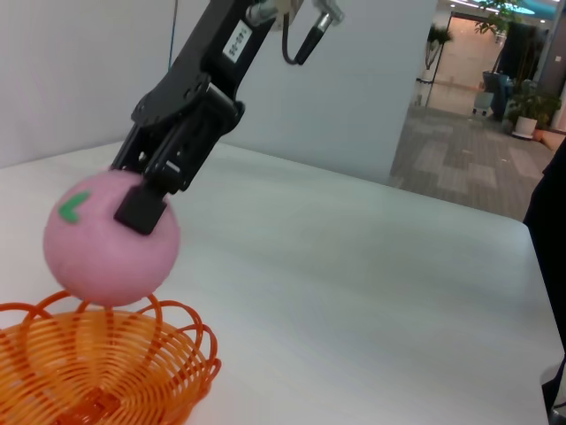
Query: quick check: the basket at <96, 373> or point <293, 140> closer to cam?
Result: basket at <96, 373>
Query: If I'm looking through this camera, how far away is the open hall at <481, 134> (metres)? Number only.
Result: 4.269
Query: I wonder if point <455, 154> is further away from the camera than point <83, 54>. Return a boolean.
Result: true
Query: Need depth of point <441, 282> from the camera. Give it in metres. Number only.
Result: 0.526
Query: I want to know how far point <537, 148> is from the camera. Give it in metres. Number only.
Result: 4.180
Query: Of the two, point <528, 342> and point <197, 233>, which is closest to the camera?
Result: point <528, 342>
